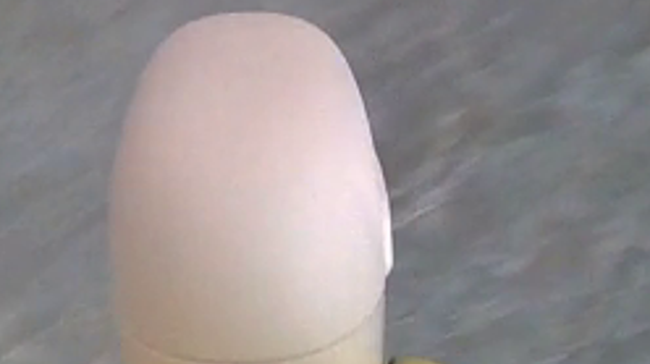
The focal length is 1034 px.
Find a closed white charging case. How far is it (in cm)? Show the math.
Location: (247, 221)
Opposite edges: (116, 309), (384, 309)
Size in the image = 384 - 116 = 268 px
Actual size ≈ 1.9 cm
Distance = focal length * actual size / size in the image = 1034 * 1.9 / 268 = 7.3 cm
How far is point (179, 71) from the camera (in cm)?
7.9
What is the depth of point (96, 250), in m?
0.210
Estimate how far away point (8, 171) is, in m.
0.205
